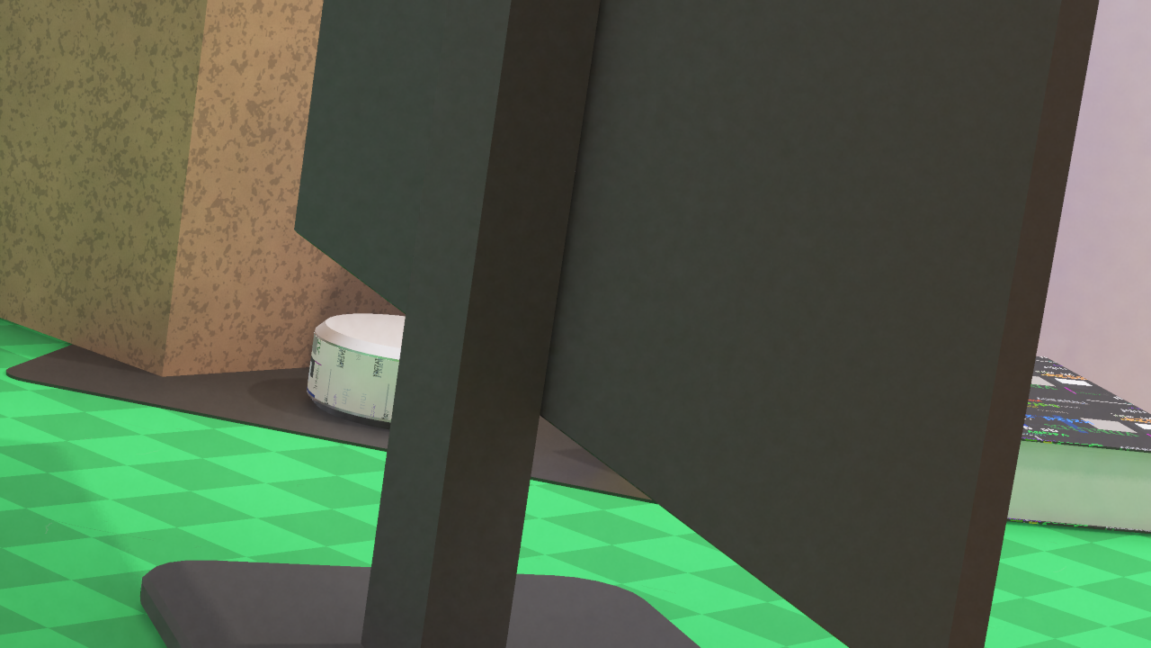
Which of these two is further from the camera: point (544, 348), point (72, 68)?

Point (72, 68) is the more distant one.

the depth at point (226, 552)?

I'd say 90.5 cm.

How much farther off is point (482, 625) than point (712, 189)?

Close to 10.3 cm.

